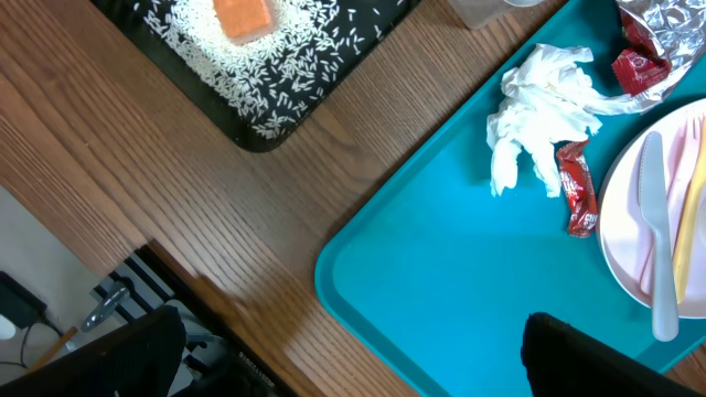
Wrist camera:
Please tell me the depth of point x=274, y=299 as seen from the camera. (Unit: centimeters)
33.3 centimeters

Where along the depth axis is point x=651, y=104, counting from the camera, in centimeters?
26.2 centimeters

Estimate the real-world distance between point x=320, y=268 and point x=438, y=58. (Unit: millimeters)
201 millimeters

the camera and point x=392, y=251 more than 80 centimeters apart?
No

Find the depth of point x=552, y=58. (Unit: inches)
10.0 inches

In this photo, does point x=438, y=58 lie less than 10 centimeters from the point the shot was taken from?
No

